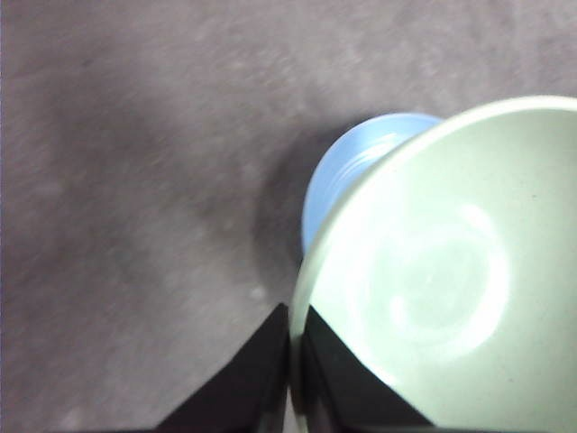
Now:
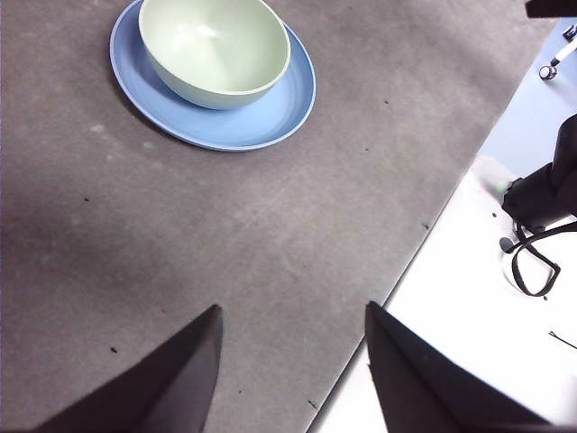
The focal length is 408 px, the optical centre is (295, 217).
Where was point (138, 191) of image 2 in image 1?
hidden
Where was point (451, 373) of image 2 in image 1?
on the gripper
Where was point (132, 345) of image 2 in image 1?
out of view
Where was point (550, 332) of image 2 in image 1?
out of view
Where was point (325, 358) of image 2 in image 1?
out of view
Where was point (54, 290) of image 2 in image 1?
out of view
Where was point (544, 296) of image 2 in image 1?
out of view
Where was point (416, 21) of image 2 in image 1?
out of view
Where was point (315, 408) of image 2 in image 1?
out of view
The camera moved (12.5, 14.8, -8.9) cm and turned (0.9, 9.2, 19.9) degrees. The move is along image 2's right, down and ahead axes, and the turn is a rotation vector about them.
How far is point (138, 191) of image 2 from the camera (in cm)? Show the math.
Match in image 1: hidden, so can't triangulate
Estimated depth ≈ 35.3 cm
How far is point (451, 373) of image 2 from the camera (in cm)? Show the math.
Match in image 1: it moves with the camera, so can't triangulate
Estimated depth ≈ 8.2 cm
